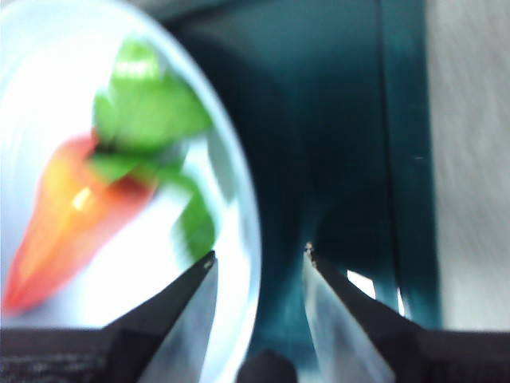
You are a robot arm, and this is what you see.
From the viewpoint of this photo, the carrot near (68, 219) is 138 mm away.
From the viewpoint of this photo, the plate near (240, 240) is 147 mm away.
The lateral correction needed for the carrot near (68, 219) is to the left.
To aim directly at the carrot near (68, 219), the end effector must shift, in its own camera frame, up.
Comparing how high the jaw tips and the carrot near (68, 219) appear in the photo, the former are lower.
